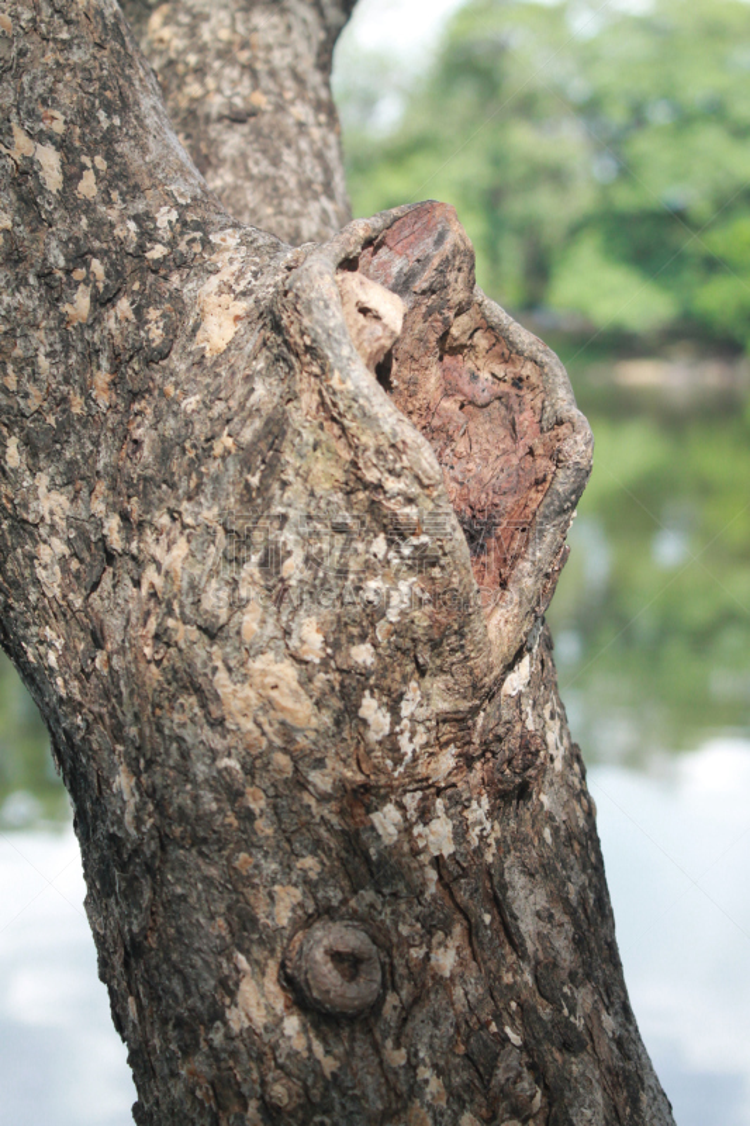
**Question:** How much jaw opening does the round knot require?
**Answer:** 2.0 inches

